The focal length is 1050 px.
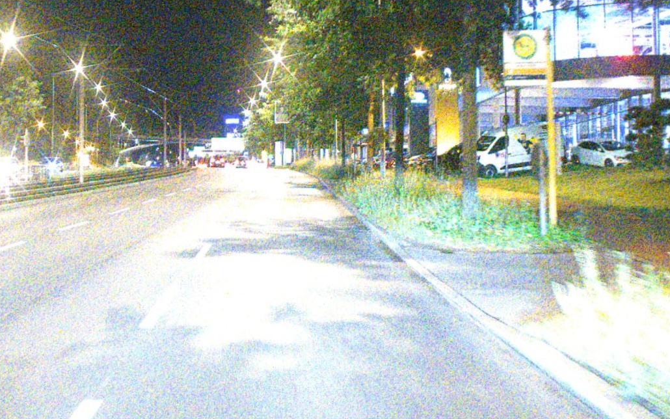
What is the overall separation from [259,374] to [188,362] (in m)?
0.70

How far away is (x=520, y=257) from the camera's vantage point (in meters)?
15.8

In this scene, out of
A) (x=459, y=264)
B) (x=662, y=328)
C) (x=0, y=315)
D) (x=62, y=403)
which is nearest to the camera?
(x=62, y=403)

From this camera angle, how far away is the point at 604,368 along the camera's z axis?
7.37 meters

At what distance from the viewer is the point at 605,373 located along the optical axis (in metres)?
7.26

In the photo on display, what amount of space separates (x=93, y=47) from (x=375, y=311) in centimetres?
4850

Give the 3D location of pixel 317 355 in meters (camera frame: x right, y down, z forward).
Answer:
(-0.14, 1.11, 8.44)

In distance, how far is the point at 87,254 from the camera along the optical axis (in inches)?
641

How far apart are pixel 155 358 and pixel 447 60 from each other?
24.1 m

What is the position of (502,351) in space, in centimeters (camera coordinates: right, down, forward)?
(138, 111, 884)

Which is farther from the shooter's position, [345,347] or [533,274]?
[533,274]

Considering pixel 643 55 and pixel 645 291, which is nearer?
pixel 645 291

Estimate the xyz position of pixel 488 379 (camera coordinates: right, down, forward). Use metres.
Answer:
(1.10, 1.16, 7.70)

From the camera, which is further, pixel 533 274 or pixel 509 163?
pixel 509 163

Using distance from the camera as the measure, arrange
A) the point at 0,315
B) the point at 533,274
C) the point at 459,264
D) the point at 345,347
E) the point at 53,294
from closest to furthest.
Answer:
the point at 345,347 < the point at 0,315 < the point at 53,294 < the point at 533,274 < the point at 459,264

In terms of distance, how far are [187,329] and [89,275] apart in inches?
176

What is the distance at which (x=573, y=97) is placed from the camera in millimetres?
77611

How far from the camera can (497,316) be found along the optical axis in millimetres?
10468

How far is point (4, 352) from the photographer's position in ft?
27.2

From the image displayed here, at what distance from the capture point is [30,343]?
8.72 metres

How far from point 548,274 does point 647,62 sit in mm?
47516

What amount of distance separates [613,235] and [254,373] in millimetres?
11880

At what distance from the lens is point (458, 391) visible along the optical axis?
7218 millimetres
